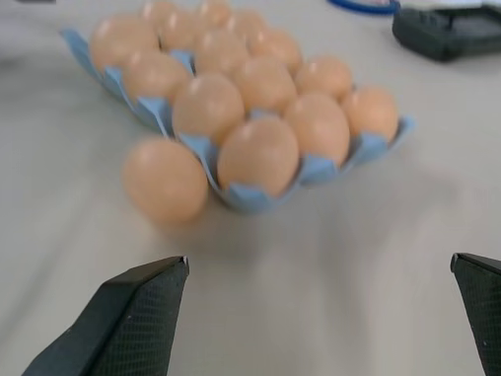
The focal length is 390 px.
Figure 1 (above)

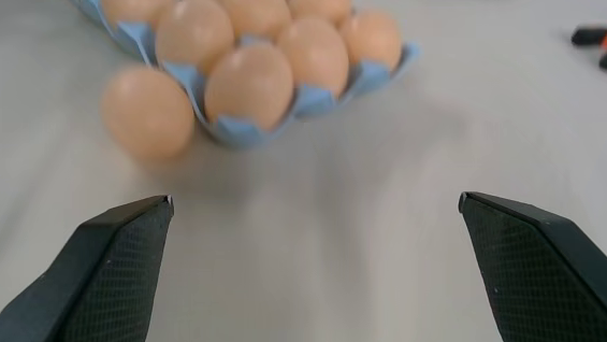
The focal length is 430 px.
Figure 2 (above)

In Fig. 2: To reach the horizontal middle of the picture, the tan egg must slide right.
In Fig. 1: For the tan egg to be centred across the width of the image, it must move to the right.
